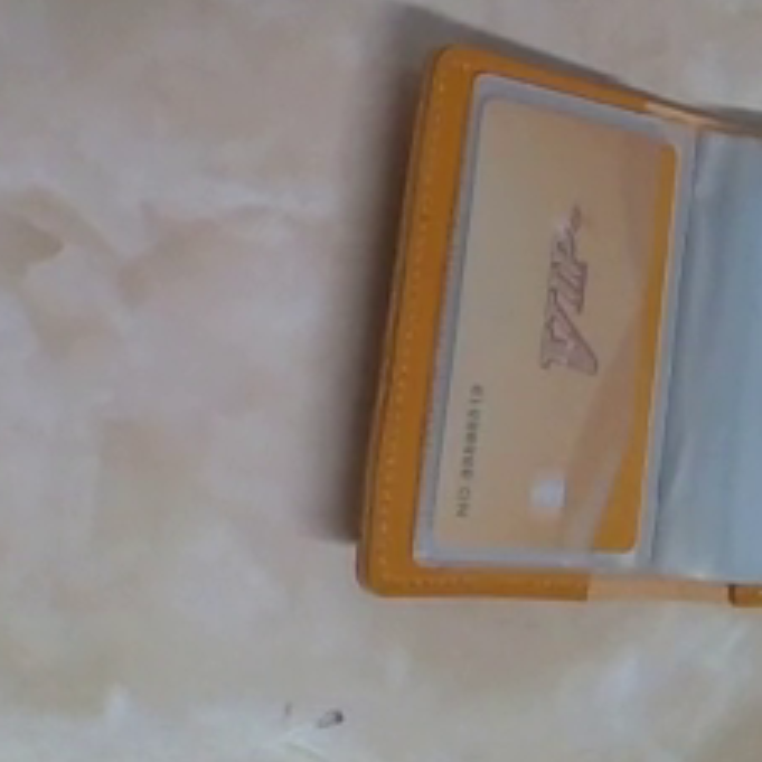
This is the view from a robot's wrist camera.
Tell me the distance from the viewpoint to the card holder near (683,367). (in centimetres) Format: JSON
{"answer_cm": 27.5}
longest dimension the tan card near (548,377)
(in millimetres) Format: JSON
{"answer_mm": 89}
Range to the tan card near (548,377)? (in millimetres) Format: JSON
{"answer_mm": 260}
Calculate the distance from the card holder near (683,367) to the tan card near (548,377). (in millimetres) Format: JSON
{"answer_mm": 35}
